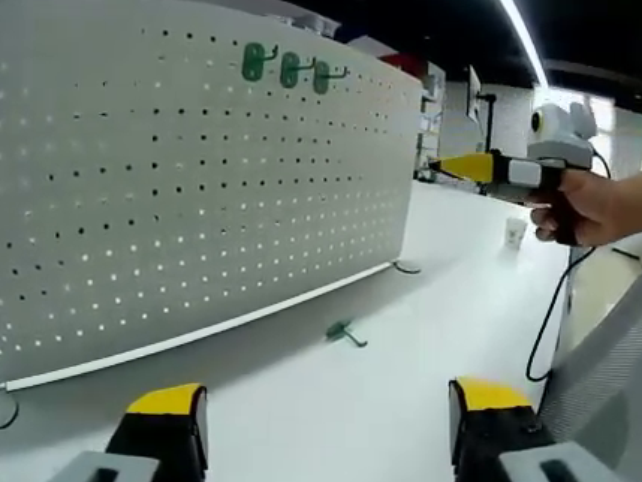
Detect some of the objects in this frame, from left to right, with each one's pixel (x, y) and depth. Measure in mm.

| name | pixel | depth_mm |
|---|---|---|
| green hook | [255, 54] | 295 |
| green hook | [291, 66] | 332 |
| green hook | [322, 75] | 369 |
| green hook | [340, 330] | 393 |
| white cup | [515, 228] | 815 |

